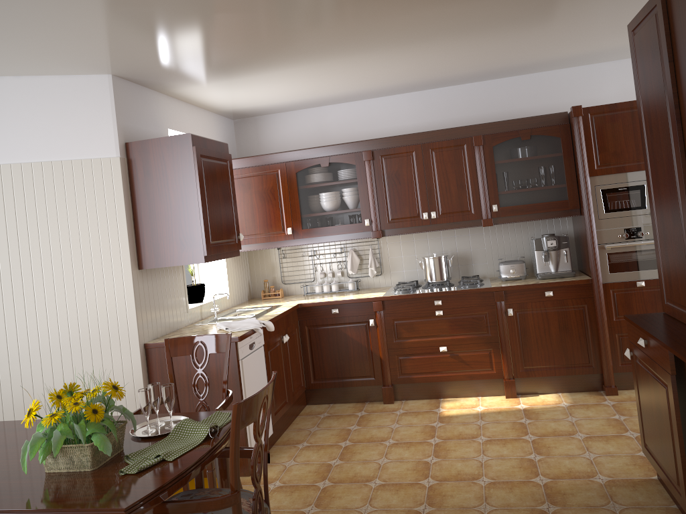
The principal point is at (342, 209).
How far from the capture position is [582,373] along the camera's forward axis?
13.9 feet

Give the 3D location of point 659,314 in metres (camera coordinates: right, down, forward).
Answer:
(1.51, 0.50, 2.82)

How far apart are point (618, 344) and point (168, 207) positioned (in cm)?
320

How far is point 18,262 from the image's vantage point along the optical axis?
10.9 feet

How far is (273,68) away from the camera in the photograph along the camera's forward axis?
151 inches

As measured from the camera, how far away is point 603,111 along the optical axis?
420cm

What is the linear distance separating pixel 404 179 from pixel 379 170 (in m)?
0.21

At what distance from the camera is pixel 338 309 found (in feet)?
15.1

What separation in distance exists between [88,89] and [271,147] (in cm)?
202

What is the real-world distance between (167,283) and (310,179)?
1.44 metres

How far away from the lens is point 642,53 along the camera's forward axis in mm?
2705

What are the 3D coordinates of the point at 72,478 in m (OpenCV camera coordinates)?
(-0.78, 0.77, 1.70)

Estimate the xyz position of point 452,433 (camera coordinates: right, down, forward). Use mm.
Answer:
(692, 1414, 3741)

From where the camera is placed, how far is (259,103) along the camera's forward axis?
4.81 m

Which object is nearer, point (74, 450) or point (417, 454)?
point (74, 450)

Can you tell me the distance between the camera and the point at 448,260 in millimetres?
4675

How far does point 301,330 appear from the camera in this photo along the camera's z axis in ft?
15.3

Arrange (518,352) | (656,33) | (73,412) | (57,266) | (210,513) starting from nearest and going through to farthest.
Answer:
1. (210,513)
2. (73,412)
3. (656,33)
4. (57,266)
5. (518,352)

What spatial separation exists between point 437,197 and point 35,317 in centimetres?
284

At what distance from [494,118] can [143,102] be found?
2763mm

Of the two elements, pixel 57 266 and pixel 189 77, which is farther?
pixel 189 77

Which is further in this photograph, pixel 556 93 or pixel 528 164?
pixel 556 93

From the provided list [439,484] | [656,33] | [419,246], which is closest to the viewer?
[656,33]
